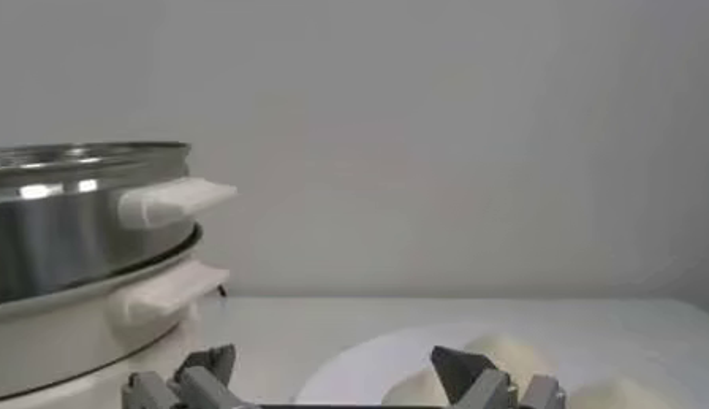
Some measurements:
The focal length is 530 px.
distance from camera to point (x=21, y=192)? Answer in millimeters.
260 millimeters

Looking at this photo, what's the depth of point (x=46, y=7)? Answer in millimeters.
677 millimeters

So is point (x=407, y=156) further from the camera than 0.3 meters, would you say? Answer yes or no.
yes

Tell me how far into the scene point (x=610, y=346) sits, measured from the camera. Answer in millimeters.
504 millimeters

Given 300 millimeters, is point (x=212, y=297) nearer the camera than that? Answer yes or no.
no

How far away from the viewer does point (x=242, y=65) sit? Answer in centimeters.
66.7 centimeters

